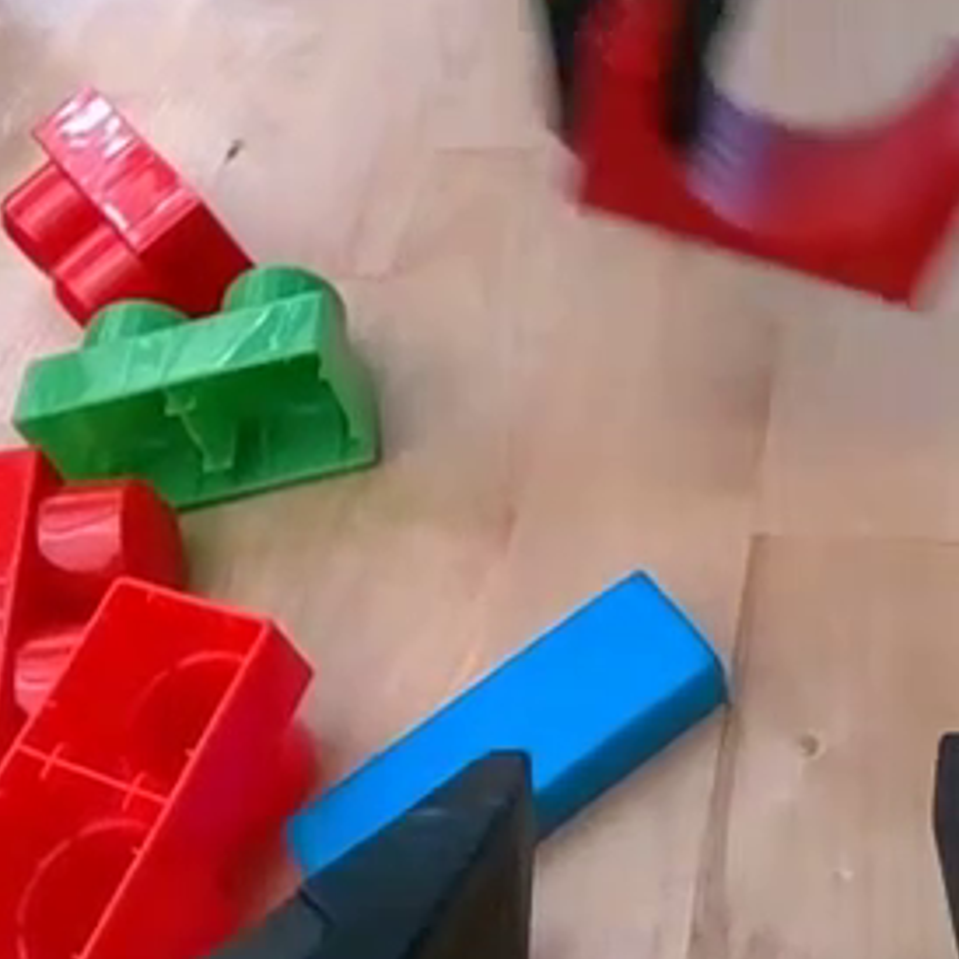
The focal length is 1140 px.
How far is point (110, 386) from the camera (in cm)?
21.8
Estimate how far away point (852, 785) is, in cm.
18.5
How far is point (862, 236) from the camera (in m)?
0.17
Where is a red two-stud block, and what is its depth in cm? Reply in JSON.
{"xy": [99, 873], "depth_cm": 17.1}
